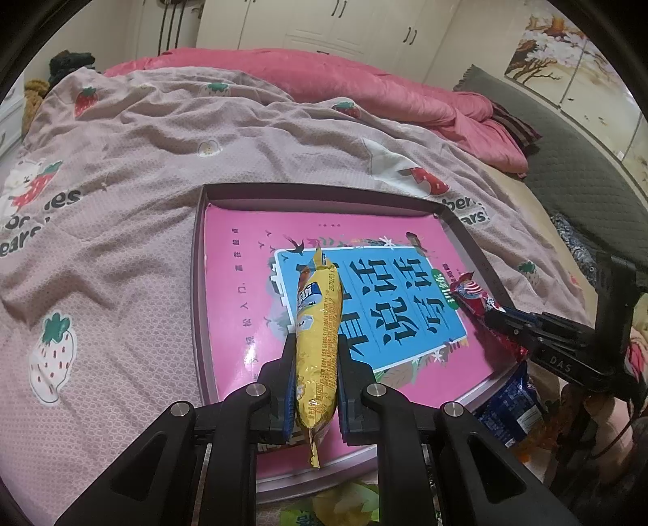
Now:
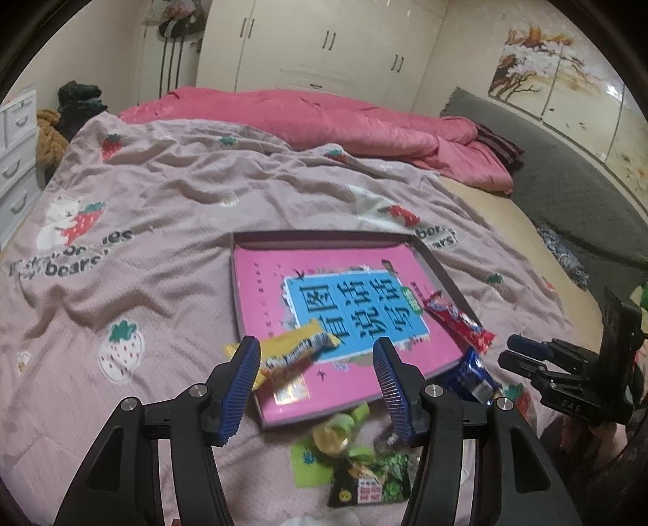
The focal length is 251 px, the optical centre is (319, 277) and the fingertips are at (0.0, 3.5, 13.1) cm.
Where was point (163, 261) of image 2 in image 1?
[109, 228]
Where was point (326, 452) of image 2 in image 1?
out of view
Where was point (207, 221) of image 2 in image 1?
[175, 173]
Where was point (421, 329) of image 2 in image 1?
[458, 330]
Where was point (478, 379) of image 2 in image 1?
[529, 404]
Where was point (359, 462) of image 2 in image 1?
out of view
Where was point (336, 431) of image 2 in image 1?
[353, 512]
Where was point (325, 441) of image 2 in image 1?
[331, 517]
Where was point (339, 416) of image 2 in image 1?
[358, 493]
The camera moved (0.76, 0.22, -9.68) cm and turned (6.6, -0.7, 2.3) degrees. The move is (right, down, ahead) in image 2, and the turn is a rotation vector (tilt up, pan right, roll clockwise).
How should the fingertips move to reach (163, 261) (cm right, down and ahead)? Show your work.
In image 1: (109, 228)
Lens distortion: too large to triangulate
Depth ≈ 25.5 cm
Right of the camera ≈ -18.4 cm
Down from the camera ≈ -1.8 cm
From the fingertips = (right, down, depth) − fingertips = (-18.4, -1.8, 25.5) − (0.0, 3.5, 13.1) = (-18.4, -5.3, 12.4) cm
Is that point where the fingertips would close? no
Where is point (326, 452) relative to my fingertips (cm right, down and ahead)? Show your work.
In image 1: out of view, so can't triangulate
Depth ≈ 16.1 cm
Right of the camera ≈ 0.6 cm
Down from the camera ≈ 13.8 cm
From the fingertips = (right, down, depth) − fingertips = (0.6, 13.8, 16.1) − (0.0, 3.5, 13.1) = (0.6, 10.3, 3.0) cm
Is that point where the fingertips would close? no
